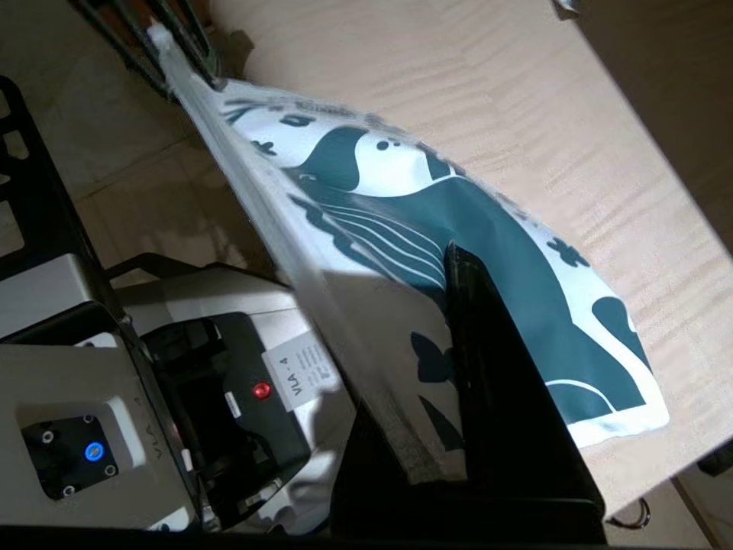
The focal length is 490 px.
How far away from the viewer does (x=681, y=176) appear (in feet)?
1.009

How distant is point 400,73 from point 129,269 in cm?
69.9

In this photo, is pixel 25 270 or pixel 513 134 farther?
pixel 25 270

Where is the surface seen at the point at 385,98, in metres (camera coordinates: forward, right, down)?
(0.321, 0.013, -0.115)

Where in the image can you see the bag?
(396, 206)

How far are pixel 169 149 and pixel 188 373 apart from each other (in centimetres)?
56.6

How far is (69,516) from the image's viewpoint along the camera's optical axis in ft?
0.978

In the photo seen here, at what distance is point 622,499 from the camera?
0.272 meters

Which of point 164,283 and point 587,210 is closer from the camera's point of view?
point 587,210

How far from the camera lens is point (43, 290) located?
48.4 cm

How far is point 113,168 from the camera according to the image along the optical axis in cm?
114.7

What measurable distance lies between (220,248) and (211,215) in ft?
0.261

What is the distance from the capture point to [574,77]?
1.053ft

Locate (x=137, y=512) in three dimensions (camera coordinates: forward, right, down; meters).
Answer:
(0.373, -0.168, 0.175)

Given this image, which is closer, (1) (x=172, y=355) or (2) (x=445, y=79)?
(2) (x=445, y=79)

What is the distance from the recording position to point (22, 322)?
47.8 centimetres

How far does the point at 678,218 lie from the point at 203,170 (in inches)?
40.23

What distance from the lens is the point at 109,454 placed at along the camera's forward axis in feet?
1.576
